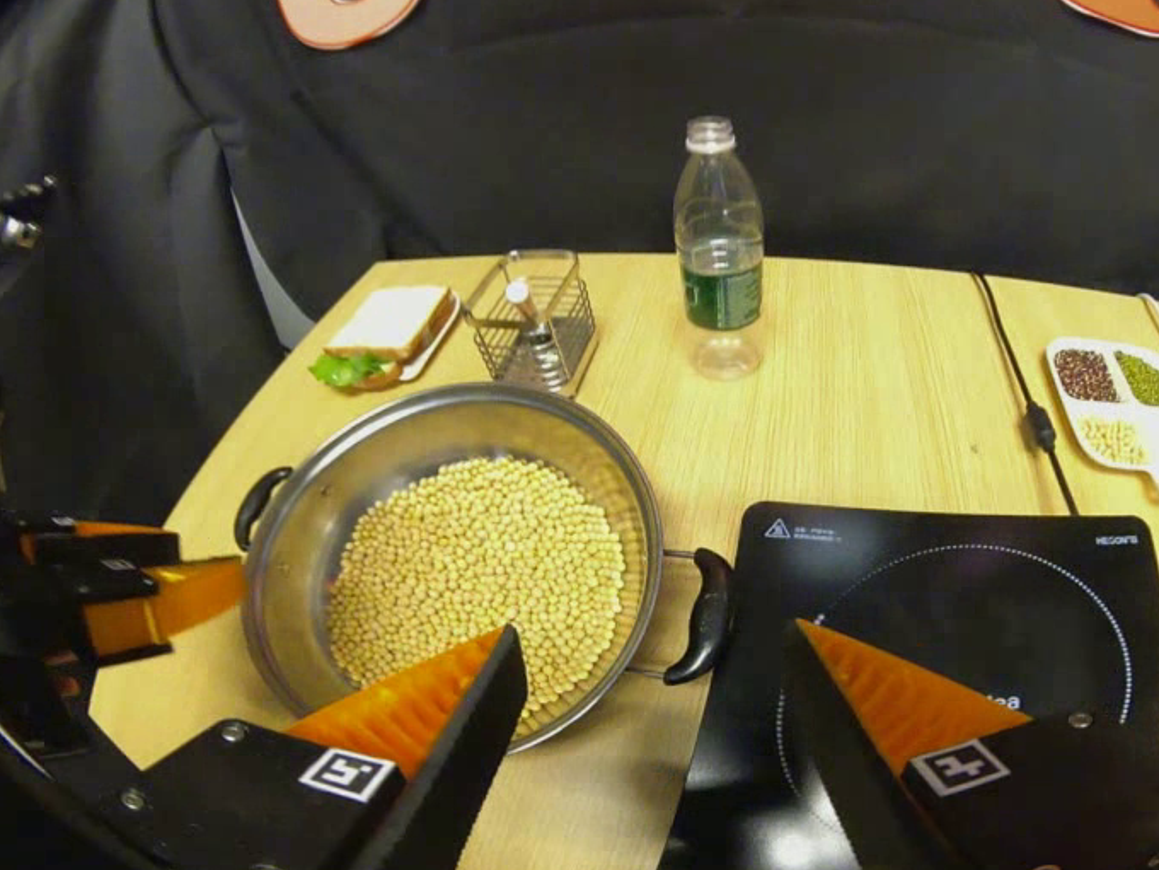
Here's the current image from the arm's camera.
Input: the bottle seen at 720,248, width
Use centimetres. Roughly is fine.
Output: Best guess: 6 cm.
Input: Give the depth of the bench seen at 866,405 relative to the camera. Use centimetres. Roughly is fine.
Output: Estimated at 40 cm.
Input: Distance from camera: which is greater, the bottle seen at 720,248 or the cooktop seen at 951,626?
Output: The bottle is farther.
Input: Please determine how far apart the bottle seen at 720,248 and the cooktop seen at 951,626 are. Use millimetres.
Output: That's roughly 304 mm.
